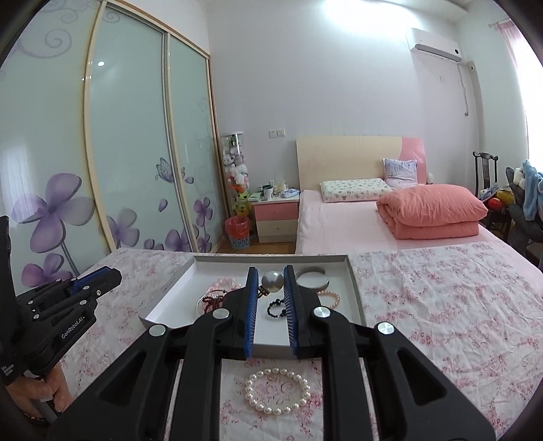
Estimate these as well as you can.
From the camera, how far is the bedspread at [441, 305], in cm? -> About 23.1 centimetres
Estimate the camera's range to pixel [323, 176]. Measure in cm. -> About 210.8 centimetres
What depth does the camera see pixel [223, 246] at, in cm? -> About 221.2 centimetres
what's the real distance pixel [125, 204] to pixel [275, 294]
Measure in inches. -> About 44.2 inches
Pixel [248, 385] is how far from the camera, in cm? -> About 18.2 centimetres
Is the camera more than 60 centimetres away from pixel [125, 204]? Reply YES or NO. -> YES
